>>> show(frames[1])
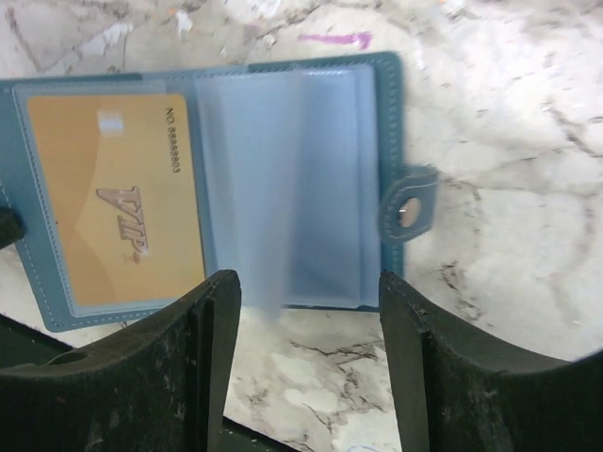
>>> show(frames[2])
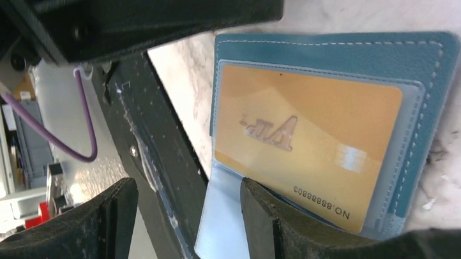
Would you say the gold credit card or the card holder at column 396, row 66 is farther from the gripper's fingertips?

The card holder

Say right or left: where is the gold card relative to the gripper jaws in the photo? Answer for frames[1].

Left

